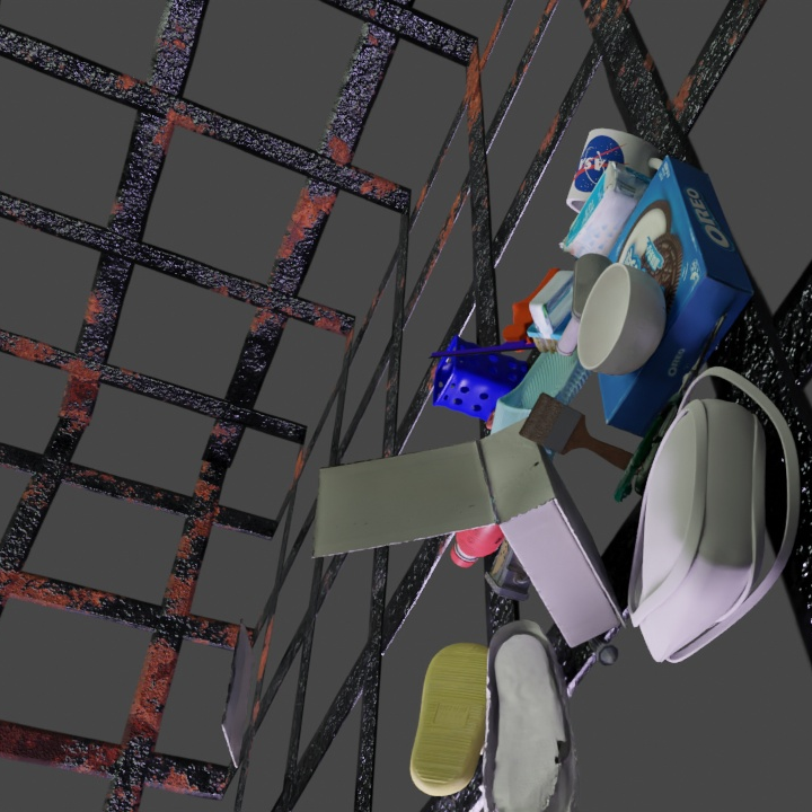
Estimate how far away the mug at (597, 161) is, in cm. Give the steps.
Opposite edges: (606, 128), (576, 213)
Physical size across the line of sight ≈ 10.9 cm
Size in the image = √((606 − 576)² + (213 − 128)²) = 90 px
Focal length ≈ 1030 px
Distance from the camera = focal length × physical size ÷ size in the image = 1030 × 10.9 ÷ 90 = 124.7 cm
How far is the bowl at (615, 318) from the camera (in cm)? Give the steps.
Opposite edges: (619, 262), (619, 375)
Physical size across the line of sight ≈ 10.5 cm
Size in the image = 375 − 262 = 113 px
Distance from the camera = focal length × physical size ÷ size in the image = 1030 × 10.5 ÷ 113 = 95.7 cm
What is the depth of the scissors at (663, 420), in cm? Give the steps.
Opposite edges: (717, 318), (624, 500)
Physical size across the line of sight ≈ 18.7 cm
Size in the image = √((717 − 624)² + (500 − 318)²) = 204 px
Distance from the camera = focal length × physical size ÷ size in the image = 1030 × 18.7 ÷ 204 = 94.4 cm
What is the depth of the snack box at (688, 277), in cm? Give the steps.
Opposite edges: (720, 205), (603, 410)
Physical size across the line of sight ≈ 24.2 cm
Size in the image = √((720 − 603)² + (410 − 205)²) = 236 px
Distance from the camera = focal length × physical size ÷ size in the image = 1030 × 24.2 ÷ 236 = 105.6 cm
